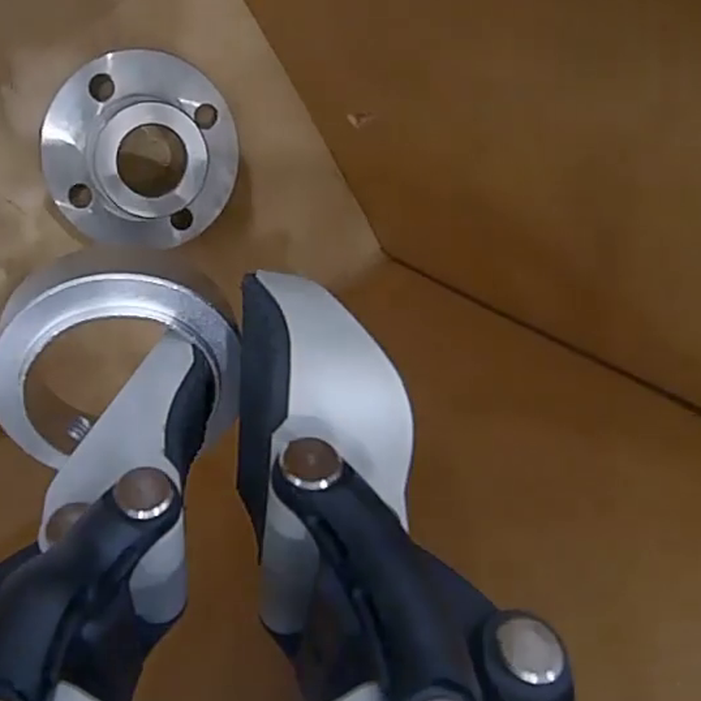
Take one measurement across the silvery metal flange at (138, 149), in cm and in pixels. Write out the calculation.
Real size ≈ 5.5 cm
Opposite edges: (41, 149), (237, 149)
Size in pixels = 237 − 41 = 196 px
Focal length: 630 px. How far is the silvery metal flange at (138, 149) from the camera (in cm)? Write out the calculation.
Distance from the camera = focal length × real size / size in pixels = 630 × 5.5 / 196 = 17.7 cm
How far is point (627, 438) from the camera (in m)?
0.126
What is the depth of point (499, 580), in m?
0.118
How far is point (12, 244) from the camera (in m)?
0.182
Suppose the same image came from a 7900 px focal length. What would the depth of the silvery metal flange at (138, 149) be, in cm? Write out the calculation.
Distance from the camera = focal length × real size / size in pixels = 7900 × 5.5 / 196 = 221.7 cm
